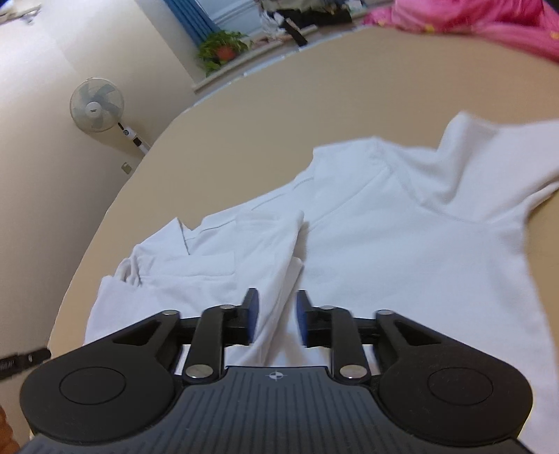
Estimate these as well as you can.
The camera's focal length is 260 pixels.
Point column 123, row 77 and point column 329, row 238: which one is nearer to the camera? Answer in JSON.
Answer: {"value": "point column 329, row 238"}
What depth does the camera see the shirt at pixel column 401, row 244 at? Answer in centimetres. Answer in JSON.
Answer: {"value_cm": 21.8}
Point column 334, row 242 and point column 261, row 196: which is further from the camera? Answer in JSON.
Answer: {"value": "point column 261, row 196"}
